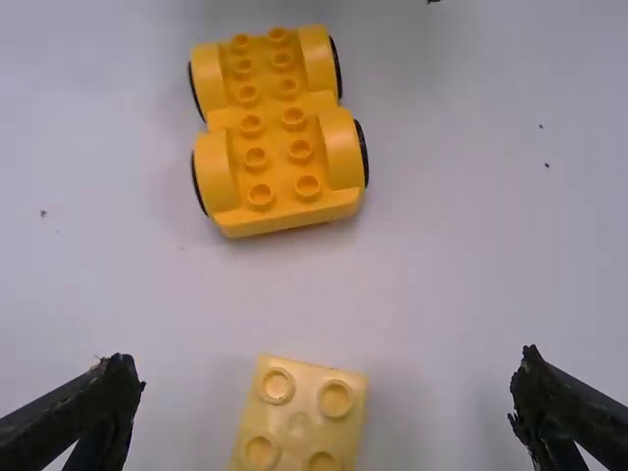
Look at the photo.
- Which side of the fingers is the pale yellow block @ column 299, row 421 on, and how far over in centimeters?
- Left: 0.7 cm.
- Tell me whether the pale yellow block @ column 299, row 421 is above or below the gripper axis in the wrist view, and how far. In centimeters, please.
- Down: 1.5 cm.
